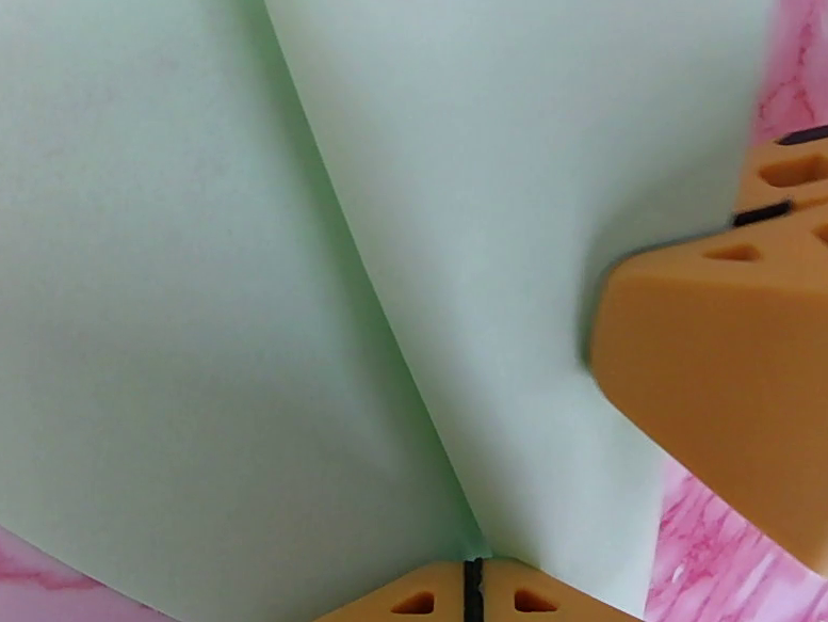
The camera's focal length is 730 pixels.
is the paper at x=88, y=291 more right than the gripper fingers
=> no
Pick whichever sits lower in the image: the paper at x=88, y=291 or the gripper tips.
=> the gripper tips
